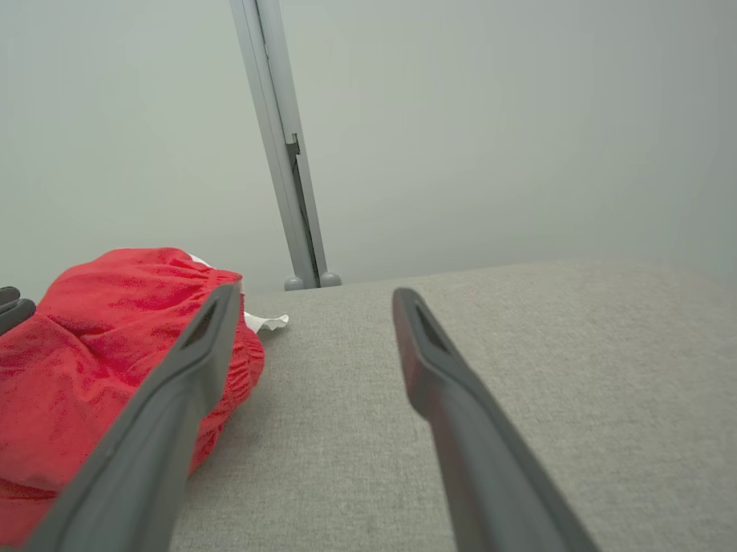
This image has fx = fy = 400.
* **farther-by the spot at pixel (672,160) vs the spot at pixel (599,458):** 42.5 centimeters
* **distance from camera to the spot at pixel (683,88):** 59.6 centimeters
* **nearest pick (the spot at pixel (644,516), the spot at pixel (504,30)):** the spot at pixel (644,516)
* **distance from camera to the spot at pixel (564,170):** 64.9 centimeters
